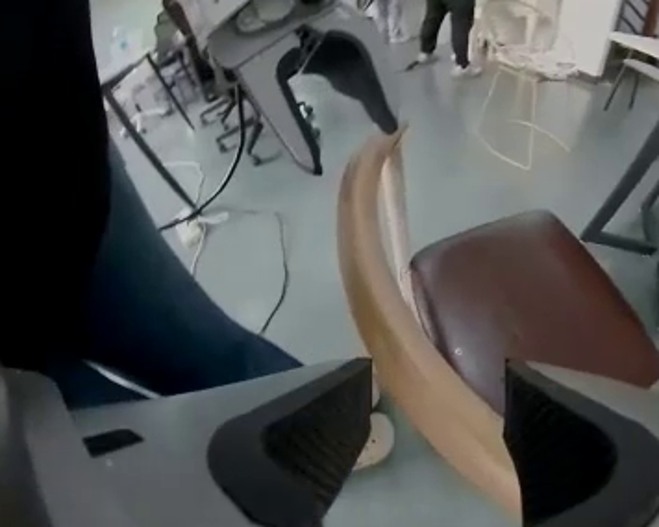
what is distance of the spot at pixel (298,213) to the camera That's 48.1 inches.
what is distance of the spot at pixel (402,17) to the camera That's 89.5 inches.
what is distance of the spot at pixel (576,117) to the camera That's 46.2 inches.
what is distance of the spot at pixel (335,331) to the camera That's 35.4 inches.
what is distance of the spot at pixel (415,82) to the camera That's 72.3 inches.
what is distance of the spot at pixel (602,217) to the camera That's 25.2 inches.
